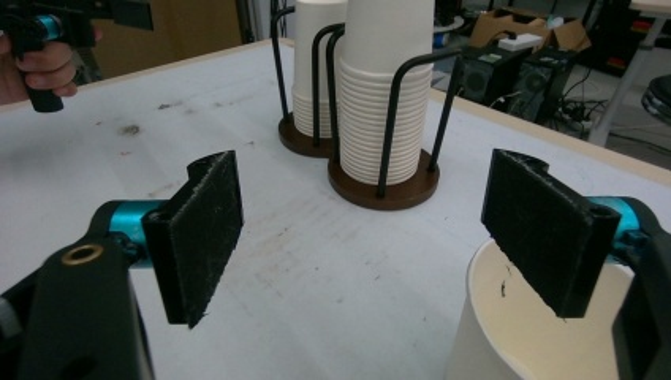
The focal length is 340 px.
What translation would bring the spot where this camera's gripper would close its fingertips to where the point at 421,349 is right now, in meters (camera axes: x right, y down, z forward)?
(0.044, 0.087, 0.094)

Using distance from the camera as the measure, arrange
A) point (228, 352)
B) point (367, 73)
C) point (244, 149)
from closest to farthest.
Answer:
point (228, 352), point (367, 73), point (244, 149)

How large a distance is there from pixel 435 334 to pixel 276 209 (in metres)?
0.16

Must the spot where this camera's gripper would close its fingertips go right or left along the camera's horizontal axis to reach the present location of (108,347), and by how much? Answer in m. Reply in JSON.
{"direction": "left", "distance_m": 0.040}

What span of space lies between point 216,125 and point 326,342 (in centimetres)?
30.9

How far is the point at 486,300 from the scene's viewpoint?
167 millimetres

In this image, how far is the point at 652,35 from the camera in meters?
1.27

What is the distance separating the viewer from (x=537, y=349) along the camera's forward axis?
0.19 metres

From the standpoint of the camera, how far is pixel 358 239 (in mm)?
275

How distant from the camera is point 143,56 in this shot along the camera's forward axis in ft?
5.57

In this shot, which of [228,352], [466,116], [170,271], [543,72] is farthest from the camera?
[543,72]

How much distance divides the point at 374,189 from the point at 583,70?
267.3 cm

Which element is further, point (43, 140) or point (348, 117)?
point (43, 140)

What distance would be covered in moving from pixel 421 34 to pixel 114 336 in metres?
0.24

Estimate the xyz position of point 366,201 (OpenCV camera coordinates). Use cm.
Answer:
(2.8, 1.0, 29.9)

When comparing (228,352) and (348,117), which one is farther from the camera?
(348,117)

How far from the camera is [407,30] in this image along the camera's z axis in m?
0.23

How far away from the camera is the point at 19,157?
37.4 cm

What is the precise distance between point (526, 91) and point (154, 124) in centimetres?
163.0

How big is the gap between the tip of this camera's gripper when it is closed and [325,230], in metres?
0.17

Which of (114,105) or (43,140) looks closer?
(43,140)

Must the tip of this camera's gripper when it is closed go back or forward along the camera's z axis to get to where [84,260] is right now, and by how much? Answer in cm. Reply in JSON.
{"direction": "back", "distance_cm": 4.8}

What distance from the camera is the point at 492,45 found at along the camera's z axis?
1.62m

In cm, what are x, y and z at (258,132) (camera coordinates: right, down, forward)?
(-9.0, -7.0, 41.1)

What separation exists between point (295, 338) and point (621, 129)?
2.07 metres

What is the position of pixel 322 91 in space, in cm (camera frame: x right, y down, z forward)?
(-1.2, -9.9, 34.1)

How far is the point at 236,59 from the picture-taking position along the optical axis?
618mm
